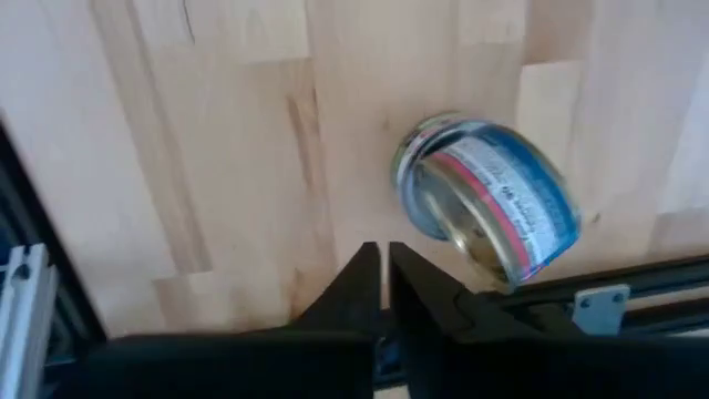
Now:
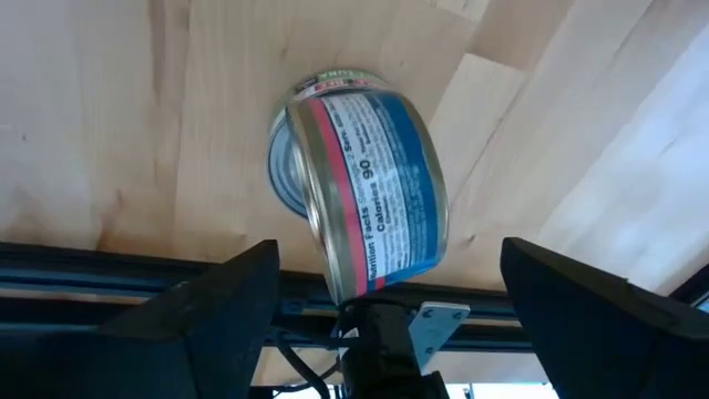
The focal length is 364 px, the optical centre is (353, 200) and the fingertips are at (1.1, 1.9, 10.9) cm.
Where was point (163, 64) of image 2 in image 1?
[308, 163]
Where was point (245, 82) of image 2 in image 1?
[366, 154]
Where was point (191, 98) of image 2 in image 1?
[331, 179]
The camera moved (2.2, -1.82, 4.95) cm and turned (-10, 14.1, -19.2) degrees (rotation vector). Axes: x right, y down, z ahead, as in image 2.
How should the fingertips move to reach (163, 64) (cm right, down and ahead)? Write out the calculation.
Match in image 1: (308, 163)
Lens distortion: small
Without the rotation = (308, 163) rotated by (10, -14.1, 19.2) degrees = (238, 63)
Shift in x = 238 - 163 = 75 px
Pixels from centre = 238 - 353 = -115 px
Depth = (focal length * move right - pixels from centre * move ahead) / shift = (364 * 2.2 - (-115) * 4.95) / 75 = (800.8 - (-569.25)) / 75 = 1370.05 / 75 = 18.3 cm
Right of the camera ≈ -9.7 cm
Down from the camera ≈ -6.9 cm
Offset = (right, down, depth) - fingertips = (-9.7, -6.9, 18.3) - (1.1, 1.9, 10.9) = (-10.8, -8.8, 7.4) cm
Between the fingers? no
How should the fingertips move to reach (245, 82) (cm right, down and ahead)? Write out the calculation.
Match in image 1: (366, 154)
Lens distortion: small
Without the rotation = (366, 154) rotated by (10, -14.1, 19.2) degrees = (302, 79)
Shift in x = 302 - 245 = 57 px
Pixels from centre = 302 - 353 = -51 px
Depth = (focal length * move right - pixels from centre * move ahead) / shift = (364 * 2.2 - (-51) * 4.95) / 57 = (800.8 - (-252.45)) / 57 = 1053.25 / 57 = 18.5 cm
Right of the camera = (x - centre x) * depth / focal length = (245 - 353) * 18.5 / 364 = -5.5 cm
Down from the camera = (y - centre y) * depth / focal length = (82 - 200) * 18.5 / 364 = -6.0 cm
Offset = (right, down, depth) - fingertips = (-5.5, -6.0, 18.5) - (1.1, 1.9, 10.9) = (-6.6, -7.9, 7.6) cm
Between the fingers? no
